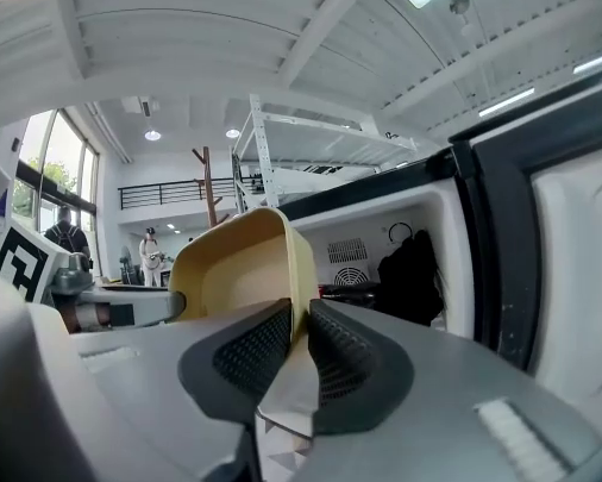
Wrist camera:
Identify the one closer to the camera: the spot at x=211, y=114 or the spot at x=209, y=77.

The spot at x=209, y=77

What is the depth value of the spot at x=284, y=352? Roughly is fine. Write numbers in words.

Ten centimetres

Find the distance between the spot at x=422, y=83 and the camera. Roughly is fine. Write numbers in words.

One hundred sixty-seven centimetres

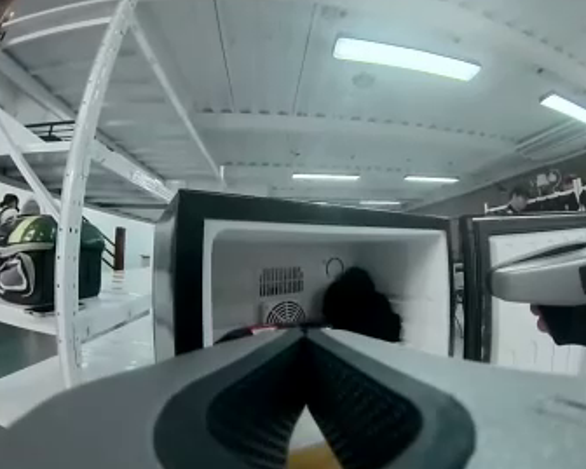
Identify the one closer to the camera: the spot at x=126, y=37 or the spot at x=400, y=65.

The spot at x=126, y=37

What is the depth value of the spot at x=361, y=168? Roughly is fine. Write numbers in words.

Four hundred fifty centimetres

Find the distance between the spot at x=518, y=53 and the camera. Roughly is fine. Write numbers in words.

One hundred forty-seven centimetres

